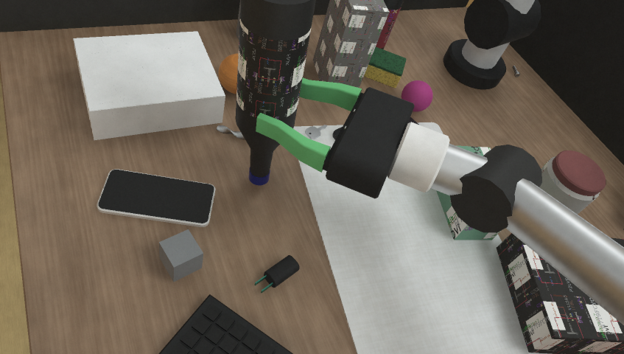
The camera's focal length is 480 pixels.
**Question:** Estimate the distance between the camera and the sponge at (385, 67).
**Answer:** 90.4 cm.

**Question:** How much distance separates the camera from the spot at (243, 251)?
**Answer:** 64.0 cm.

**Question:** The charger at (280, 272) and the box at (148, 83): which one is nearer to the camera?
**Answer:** The charger.

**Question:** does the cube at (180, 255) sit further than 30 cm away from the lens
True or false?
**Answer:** True.

